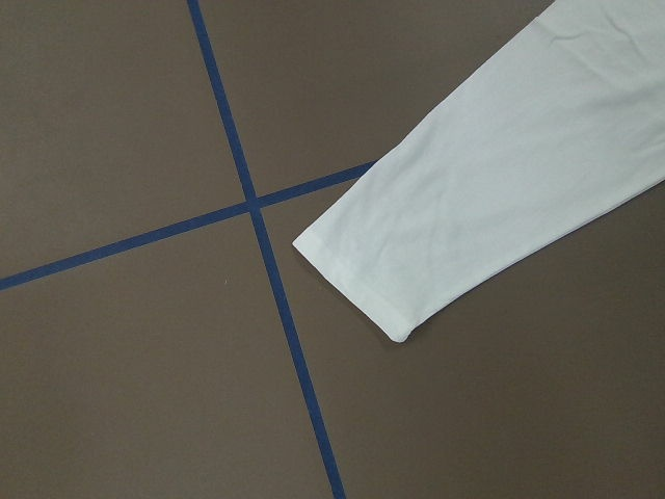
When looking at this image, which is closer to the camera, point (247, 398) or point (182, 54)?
point (247, 398)

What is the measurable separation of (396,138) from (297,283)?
155mm

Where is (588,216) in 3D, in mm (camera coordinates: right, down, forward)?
(219, -31, 414)

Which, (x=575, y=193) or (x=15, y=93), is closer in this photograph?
(x=575, y=193)

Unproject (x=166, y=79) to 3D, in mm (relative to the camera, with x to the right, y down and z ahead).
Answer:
(-154, -160, 447)

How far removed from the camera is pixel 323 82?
0.44 meters

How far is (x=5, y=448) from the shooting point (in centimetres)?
42.5

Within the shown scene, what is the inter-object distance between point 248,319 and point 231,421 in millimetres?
88

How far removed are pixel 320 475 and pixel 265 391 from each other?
84 mm

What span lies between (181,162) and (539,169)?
1.044 ft

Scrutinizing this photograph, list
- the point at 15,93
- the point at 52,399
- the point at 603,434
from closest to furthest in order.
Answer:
the point at 603,434
the point at 52,399
the point at 15,93

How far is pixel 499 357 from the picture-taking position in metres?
0.41

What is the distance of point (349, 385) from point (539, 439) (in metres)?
0.16

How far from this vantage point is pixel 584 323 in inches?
16.02

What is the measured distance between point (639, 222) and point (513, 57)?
180 millimetres

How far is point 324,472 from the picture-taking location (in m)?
0.41

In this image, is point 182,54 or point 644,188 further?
point 182,54

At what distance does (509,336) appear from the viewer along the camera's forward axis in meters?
0.41

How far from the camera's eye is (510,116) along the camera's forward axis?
1.397ft

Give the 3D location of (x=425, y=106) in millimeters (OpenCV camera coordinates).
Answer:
(82, -130, 431)

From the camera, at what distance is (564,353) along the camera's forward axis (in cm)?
40.6

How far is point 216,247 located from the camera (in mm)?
430

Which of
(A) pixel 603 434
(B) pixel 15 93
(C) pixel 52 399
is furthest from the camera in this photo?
(B) pixel 15 93
